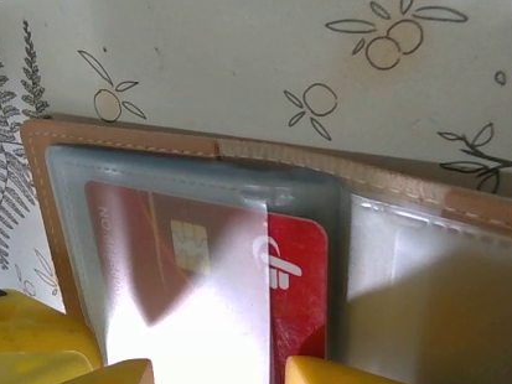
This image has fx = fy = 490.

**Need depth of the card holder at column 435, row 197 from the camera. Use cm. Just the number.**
7.8

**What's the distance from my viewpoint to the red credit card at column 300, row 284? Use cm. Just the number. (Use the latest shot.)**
9.4

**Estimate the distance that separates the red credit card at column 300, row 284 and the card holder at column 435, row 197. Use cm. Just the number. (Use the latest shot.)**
3.1

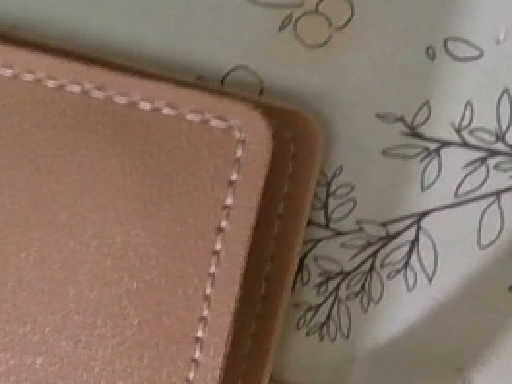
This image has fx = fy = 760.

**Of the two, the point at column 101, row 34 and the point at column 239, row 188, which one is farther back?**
point at column 101, row 34

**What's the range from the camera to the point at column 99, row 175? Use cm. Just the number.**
9.3

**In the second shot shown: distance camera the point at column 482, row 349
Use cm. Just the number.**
10.5

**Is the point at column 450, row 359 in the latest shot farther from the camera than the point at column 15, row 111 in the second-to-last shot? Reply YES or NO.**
NO

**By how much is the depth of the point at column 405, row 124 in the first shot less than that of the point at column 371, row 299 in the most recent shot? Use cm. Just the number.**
3.1

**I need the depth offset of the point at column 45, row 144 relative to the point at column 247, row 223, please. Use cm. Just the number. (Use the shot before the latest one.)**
2.8

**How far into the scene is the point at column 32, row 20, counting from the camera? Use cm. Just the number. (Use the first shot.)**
11.2

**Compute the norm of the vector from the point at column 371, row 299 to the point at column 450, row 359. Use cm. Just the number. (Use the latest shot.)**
1.4

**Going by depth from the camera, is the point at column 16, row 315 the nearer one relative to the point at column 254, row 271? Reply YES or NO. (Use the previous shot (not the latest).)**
NO

